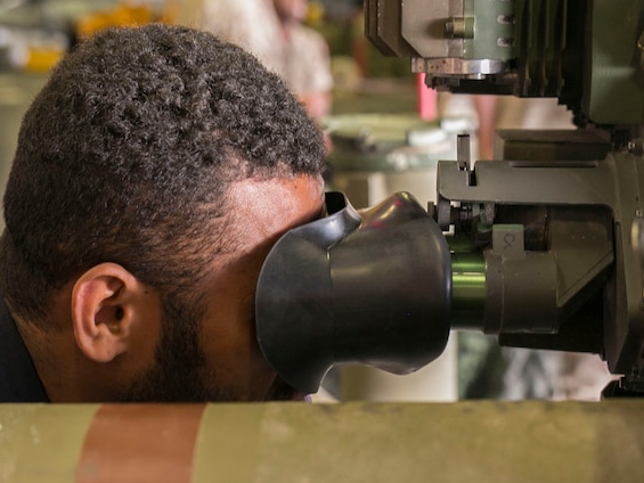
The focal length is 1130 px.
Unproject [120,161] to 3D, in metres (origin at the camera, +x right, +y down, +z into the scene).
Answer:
(-0.17, -0.07, 0.97)

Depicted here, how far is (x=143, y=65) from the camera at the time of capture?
1.02m

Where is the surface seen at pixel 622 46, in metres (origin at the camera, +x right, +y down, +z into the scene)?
(0.26, -0.17, 1.02)

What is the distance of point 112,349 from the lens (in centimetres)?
98

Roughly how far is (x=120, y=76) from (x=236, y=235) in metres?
0.18

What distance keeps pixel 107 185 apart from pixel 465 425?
42 cm

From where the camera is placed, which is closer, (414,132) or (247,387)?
(247,387)

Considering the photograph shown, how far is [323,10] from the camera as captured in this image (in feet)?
36.0

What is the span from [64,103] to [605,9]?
19.2 inches

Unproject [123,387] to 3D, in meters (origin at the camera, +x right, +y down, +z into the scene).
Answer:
(-0.18, 0.13, 1.00)

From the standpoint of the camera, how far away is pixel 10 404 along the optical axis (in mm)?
738

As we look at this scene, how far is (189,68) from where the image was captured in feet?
3.38

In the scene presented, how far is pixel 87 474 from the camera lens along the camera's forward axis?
0.67 m

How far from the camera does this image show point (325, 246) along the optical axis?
3.03 feet

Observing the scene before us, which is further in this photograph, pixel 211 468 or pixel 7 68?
pixel 7 68

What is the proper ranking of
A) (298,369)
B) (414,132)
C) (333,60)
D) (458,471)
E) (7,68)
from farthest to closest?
(333,60) → (7,68) → (414,132) → (298,369) → (458,471)

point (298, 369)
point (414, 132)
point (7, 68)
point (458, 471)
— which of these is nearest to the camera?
point (458, 471)

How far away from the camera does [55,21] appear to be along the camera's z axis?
784 centimetres

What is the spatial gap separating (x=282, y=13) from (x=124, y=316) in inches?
183

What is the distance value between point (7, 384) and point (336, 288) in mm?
364

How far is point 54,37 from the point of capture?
7260mm

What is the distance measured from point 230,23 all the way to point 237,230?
2.40 m

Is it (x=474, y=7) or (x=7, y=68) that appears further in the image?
(x=7, y=68)
